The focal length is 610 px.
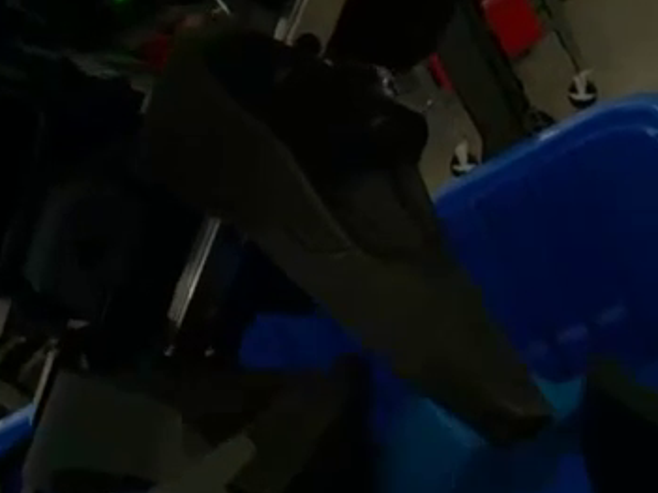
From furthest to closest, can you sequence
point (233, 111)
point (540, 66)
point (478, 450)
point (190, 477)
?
point (540, 66), point (233, 111), point (478, 450), point (190, 477)

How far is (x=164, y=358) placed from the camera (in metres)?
0.146

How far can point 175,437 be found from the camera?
12.6 centimetres

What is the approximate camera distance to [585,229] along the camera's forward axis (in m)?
0.359

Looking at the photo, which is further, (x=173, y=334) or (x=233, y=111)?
(x=173, y=334)

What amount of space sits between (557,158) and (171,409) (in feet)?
0.916

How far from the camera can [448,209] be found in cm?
35.6

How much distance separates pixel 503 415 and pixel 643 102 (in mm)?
273

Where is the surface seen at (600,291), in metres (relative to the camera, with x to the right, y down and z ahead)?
(0.179, 0.029, 0.378)

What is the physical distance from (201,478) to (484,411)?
0.043 m

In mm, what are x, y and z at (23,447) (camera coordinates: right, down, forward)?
(-214, 144, 462)

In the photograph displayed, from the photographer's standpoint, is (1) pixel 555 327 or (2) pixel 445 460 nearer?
(2) pixel 445 460

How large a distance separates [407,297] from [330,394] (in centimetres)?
2.3

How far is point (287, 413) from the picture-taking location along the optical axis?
0.263 ft

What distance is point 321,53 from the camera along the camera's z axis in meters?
0.137

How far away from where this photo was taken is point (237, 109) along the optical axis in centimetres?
11.0

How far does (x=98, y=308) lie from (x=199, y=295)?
22 millimetres

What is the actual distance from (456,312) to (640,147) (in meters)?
0.258

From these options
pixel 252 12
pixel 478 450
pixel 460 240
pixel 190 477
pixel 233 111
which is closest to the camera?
pixel 190 477

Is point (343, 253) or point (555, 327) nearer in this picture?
point (343, 253)

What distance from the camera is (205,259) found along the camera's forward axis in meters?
0.138

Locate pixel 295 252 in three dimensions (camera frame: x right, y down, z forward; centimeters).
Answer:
(-0.5, 0.1, 10.6)

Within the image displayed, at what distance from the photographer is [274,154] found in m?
0.107
